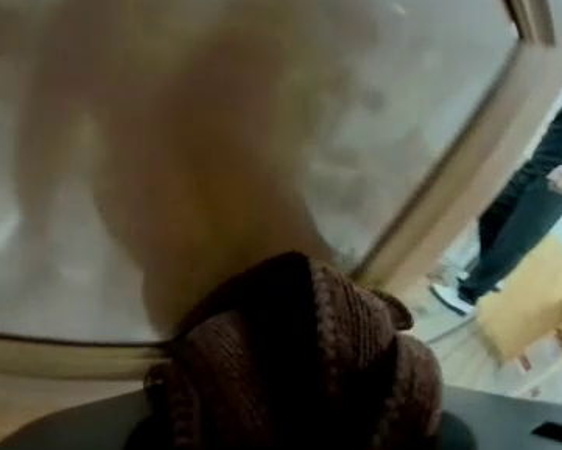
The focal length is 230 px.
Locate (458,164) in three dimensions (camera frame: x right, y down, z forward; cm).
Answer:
(6.7, -2.5, 7.6)

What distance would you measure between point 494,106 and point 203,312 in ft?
0.462

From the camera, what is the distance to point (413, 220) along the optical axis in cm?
8.9

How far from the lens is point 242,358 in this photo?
0.247ft

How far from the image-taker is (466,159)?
0.075 meters

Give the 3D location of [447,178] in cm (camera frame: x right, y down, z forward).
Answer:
(6.4, -2.0, 8.0)

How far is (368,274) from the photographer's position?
112mm

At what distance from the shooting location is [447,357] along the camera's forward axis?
32.35 inches

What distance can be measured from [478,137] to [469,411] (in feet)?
0.322

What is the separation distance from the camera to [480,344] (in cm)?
107.0

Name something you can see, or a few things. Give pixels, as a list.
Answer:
- brown knitted cloth (293, 355)
- wooden cabinet door (186, 100)
- person (545, 200)

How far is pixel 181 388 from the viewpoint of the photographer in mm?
67

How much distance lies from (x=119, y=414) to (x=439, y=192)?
0.474 ft

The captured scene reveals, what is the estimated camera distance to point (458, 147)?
0.073 meters
